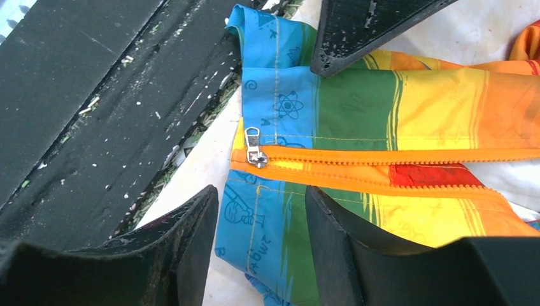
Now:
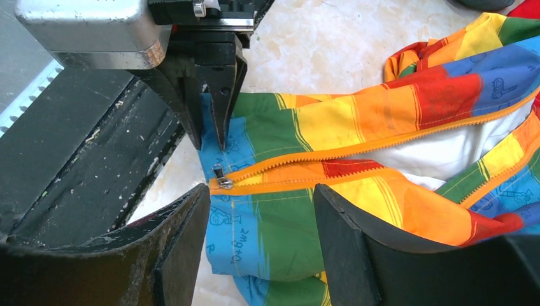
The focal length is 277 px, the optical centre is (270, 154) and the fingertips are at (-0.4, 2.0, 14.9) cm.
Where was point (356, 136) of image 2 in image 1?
[468, 137]
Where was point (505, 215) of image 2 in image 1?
out of view
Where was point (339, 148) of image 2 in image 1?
[434, 151]
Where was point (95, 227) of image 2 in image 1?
[93, 231]
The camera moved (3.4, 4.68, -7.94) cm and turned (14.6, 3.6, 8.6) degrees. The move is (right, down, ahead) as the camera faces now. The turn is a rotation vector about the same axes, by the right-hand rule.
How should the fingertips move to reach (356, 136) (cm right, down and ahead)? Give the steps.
Same point in image 1: (468, 137)
Lens distortion: small
Corrected for the turn = (468, 137) rotated by (-14.6, -3.6, -8.6) degrees = (444, 180)
Shift in x = 444 - 356 = 88 px
Pixels from centre = 444 - 270 = 174 px
Depth = (focal length * move right - pixels from centre * move ahead) / shift = (277 * 3.4 - 174 * (-7.94)) / 88 = (941.8 - (-1381.56)) / 88 = 2323.36 / 88 = 26.4 cm
Right of the camera = (x - centre x) * depth / focal length = (356 - 270) * 26.4 / 277 = 8.2 cm
Down from the camera = (y - centre y) * depth / focal length = (136 - 154) * 26.4 / 277 = -1.7 cm
Offset = (right, down, depth) - fingertips = (8.2, -1.7, 26.4) - (-0.4, 2.0, 14.9) = (8.6, -3.7, 11.5) cm
Between the fingers? no
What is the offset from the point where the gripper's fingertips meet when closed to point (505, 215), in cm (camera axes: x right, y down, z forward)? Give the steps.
Same point in image 1: out of view, so can't triangulate
Depth by eye ~ 23.0 cm
Right of the camera ~ 19.9 cm
Down from the camera ~ 5.1 cm
Offset = (right, down, depth) - fingertips = (19.9, 5.1, 23.0) - (-0.4, 2.0, 14.9) = (20.3, 3.1, 8.1) cm
Between the fingers? no
